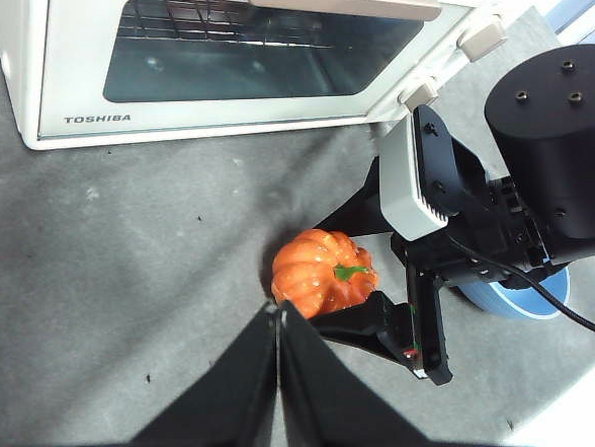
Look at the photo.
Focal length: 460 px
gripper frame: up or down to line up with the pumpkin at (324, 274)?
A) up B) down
B)
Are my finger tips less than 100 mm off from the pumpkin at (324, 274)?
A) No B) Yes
A)
